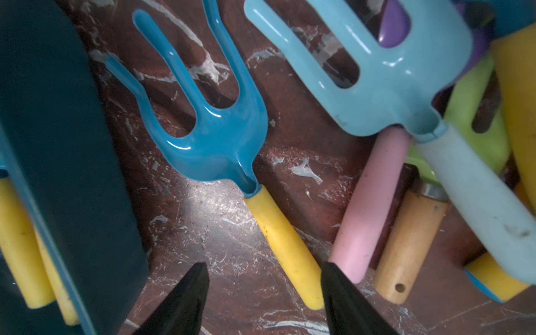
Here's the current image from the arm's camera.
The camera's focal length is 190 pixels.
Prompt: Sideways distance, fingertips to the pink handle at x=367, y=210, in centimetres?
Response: Right by 6.6cm

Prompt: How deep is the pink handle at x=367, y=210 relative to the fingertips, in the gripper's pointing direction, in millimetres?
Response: 34mm

